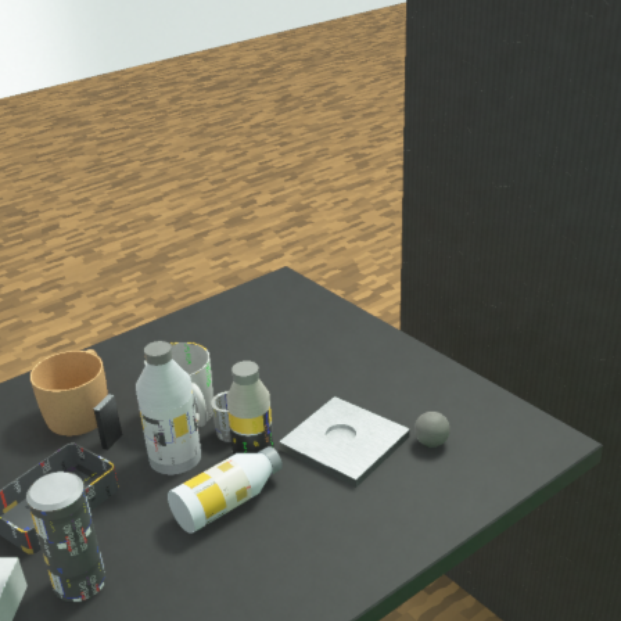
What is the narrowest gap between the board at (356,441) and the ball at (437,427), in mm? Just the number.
9
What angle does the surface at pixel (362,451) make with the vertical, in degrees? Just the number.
90
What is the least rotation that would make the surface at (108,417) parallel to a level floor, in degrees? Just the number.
89
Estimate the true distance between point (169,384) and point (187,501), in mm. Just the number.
134
